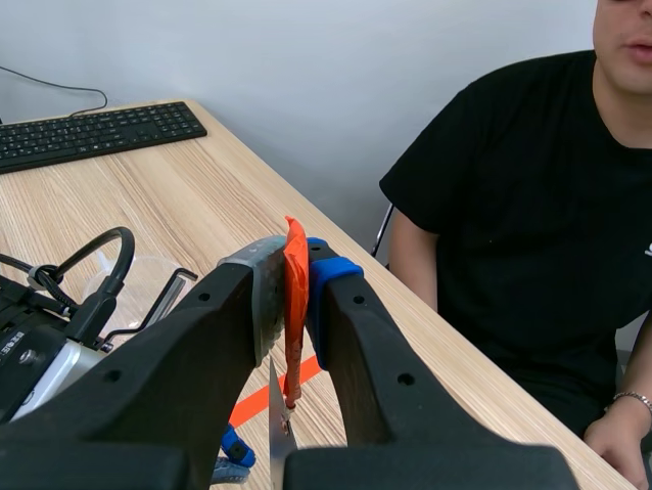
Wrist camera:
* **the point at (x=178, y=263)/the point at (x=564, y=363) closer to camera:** the point at (x=178, y=263)
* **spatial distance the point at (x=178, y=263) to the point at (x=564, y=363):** 0.610m
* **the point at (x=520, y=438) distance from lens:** 0.418m
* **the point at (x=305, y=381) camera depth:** 0.432m
